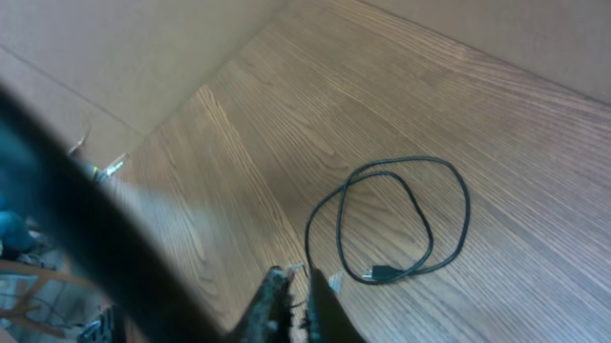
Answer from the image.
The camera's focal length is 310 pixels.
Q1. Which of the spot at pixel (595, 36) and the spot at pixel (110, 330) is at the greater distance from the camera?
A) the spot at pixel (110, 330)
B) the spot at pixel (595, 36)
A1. A) the spot at pixel (110, 330)

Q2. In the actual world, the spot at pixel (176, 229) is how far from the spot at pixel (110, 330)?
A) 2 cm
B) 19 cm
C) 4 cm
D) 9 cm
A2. B) 19 cm

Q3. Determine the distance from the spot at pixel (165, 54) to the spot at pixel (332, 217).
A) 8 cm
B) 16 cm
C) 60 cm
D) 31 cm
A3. C) 60 cm

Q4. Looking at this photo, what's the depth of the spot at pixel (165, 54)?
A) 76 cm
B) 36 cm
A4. A) 76 cm

